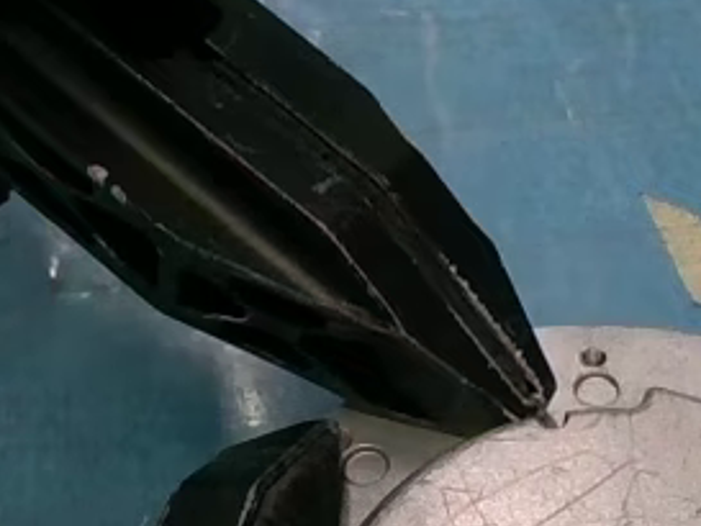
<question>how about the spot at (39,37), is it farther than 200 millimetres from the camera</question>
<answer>no</answer>
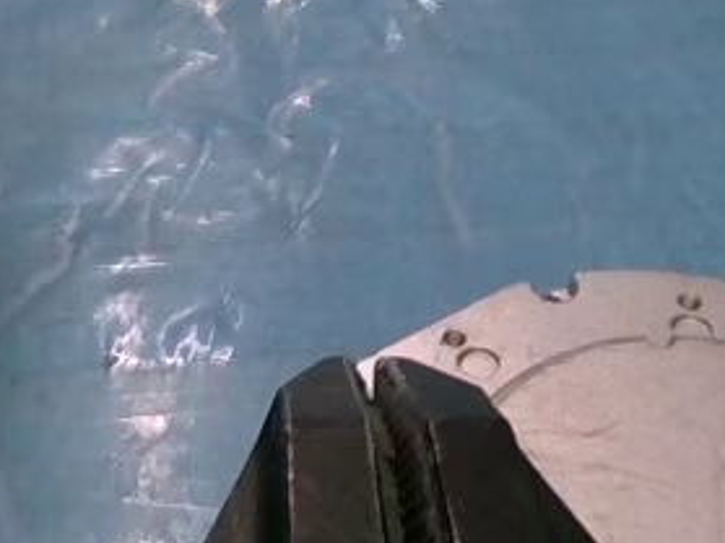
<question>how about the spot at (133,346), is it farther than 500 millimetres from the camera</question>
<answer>no</answer>
